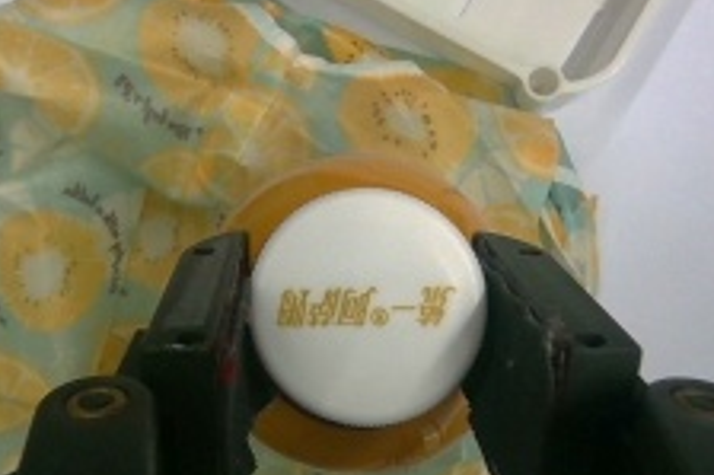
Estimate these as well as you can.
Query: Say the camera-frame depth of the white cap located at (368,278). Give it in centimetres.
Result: Around 9.5 cm.
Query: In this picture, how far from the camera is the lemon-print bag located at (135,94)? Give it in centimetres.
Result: The camera is 24.1 cm from the lemon-print bag located at (135,94).
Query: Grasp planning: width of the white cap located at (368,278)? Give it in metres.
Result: 0.032 m
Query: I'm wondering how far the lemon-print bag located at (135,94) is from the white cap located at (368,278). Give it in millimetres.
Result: My estimate is 172 mm.
